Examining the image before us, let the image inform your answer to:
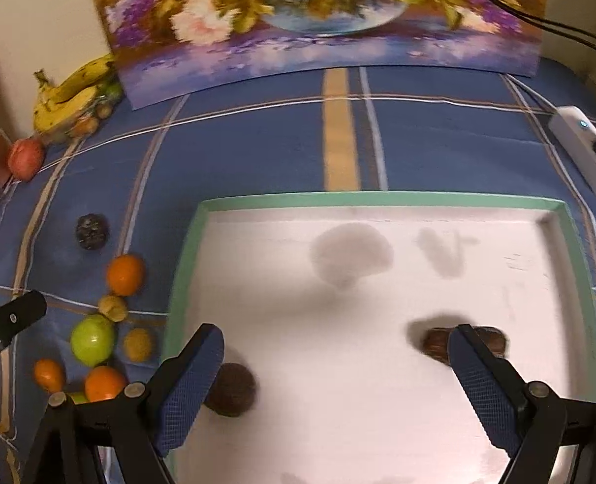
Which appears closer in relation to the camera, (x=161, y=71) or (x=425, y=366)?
(x=425, y=366)

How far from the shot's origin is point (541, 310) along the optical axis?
16.2 cm

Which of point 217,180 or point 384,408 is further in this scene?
point 217,180

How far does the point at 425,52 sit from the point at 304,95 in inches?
6.39

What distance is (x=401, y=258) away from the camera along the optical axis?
0.665ft

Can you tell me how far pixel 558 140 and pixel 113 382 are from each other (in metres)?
0.481

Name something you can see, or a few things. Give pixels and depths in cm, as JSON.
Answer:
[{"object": "dark fruit", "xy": [232, 388], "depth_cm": 15.8}, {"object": "tray", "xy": [374, 201], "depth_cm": 20.4}]

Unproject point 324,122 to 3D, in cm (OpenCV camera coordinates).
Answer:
(2.3, -11.4, 27.3)

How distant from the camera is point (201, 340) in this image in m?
0.093

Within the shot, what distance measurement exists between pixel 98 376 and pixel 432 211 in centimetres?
28.2

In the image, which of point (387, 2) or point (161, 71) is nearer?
point (387, 2)

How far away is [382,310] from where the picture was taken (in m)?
0.189

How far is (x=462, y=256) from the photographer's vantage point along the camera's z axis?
194 millimetres

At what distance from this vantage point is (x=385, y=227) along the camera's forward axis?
216 millimetres

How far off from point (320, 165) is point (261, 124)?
9.0 cm

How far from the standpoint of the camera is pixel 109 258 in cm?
25.5

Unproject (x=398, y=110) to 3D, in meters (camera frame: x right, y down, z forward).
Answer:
(0.097, -0.132, 0.268)

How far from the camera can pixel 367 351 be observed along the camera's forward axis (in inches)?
7.05
